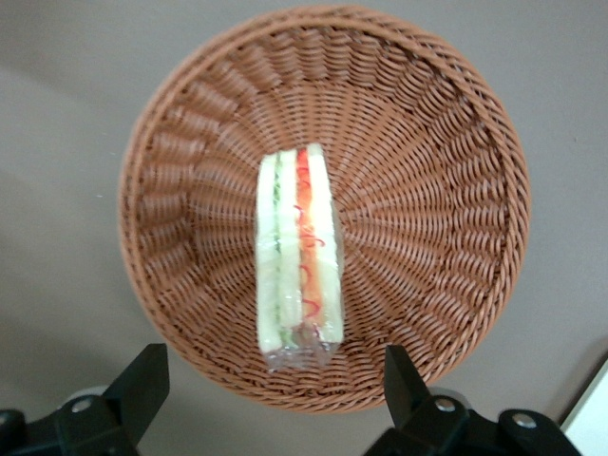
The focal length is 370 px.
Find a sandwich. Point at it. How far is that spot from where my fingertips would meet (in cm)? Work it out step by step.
Where the fingertips would meet: at (279, 350), depth ≈ 16.3 cm
Sandwich: at (295, 256), depth ≈ 21.8 cm
Ahead = object depth − fingertip depth = 21.8 − 16.3 = 5.5 cm
Right of the fingertips ≈ 0.6 cm
Down from the fingertips ≈ -3.8 cm
Distance = √(ahead² + right² + down²) = √(5.5² + 0.6² + (-3.8)²) = 6.7 cm
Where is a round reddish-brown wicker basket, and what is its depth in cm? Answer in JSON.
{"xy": [427, 190], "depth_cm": 29.2}
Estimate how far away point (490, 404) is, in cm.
34.1
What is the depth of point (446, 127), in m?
0.273
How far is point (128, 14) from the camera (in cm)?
29.1
